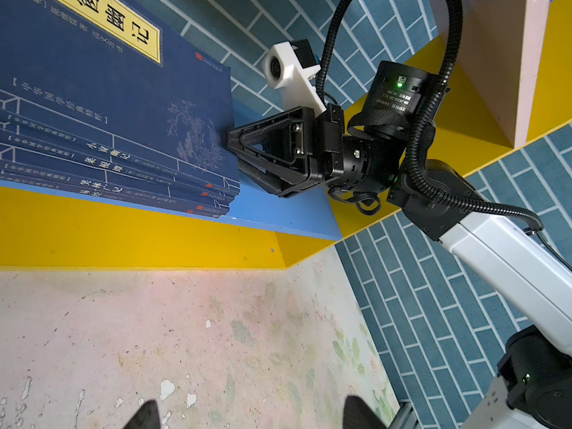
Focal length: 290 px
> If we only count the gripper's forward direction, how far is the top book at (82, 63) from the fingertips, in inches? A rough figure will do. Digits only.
6
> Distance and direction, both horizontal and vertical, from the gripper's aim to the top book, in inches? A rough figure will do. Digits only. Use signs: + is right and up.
(-4, 4)
